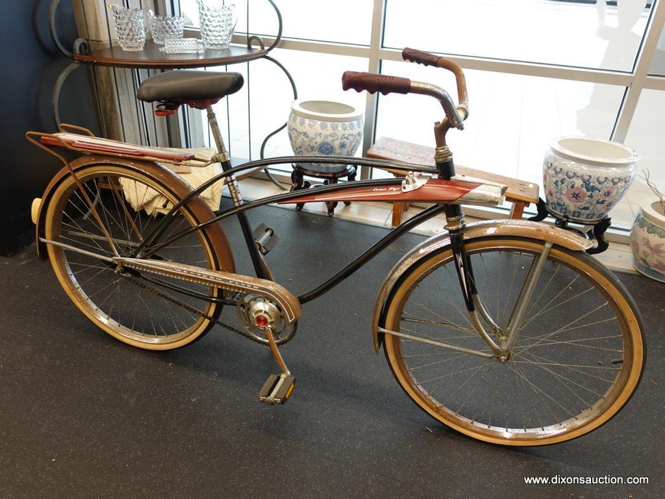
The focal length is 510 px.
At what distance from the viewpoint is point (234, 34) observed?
8.82ft

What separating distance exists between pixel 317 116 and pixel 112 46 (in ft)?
3.23

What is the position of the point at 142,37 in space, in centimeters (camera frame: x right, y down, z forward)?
(-83, -93, 223)

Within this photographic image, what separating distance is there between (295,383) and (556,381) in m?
0.86

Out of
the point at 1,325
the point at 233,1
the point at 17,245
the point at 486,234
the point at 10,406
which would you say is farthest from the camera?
the point at 233,1

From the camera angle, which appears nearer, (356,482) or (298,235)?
(356,482)

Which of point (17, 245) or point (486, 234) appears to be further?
point (17, 245)

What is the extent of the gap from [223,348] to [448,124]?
1.11 metres

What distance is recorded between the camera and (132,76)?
8.35ft

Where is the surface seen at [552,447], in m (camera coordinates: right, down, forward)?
(0.64, 0.57, 1.48)

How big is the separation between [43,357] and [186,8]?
6.51 feet

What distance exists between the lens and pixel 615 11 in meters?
2.24

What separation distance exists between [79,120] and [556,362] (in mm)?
2280

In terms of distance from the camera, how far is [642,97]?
226 cm

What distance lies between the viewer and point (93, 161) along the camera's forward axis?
151 centimetres

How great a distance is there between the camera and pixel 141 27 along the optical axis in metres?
2.22

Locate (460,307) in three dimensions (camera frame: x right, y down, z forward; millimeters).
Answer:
(504, 229, 2006)

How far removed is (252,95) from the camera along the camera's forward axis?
2912 mm

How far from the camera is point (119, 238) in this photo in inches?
92.6

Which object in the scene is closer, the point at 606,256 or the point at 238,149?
the point at 606,256

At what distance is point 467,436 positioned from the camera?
1.49m

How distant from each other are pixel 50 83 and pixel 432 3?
178 centimetres

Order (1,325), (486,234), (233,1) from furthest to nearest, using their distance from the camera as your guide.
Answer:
(233,1)
(1,325)
(486,234)
